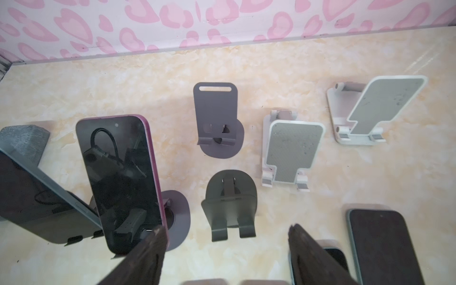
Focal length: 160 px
gripper has to go left to reach the empty purple stand seen at (216, 118)?
Options: Yes | No

Yes

Which of these is nearer to the robot's fingertips: the empty dark stand seen at (230, 204) or the pink-edged phone seen at (120, 177)?
Options: the pink-edged phone | the empty dark stand

the empty dark stand

How much further along its pointing direction must the tool tip go to reach the level of the empty purple stand seen at (216, 118)?
Options: 27 cm | 16 cm | 47 cm | 9 cm

16 cm

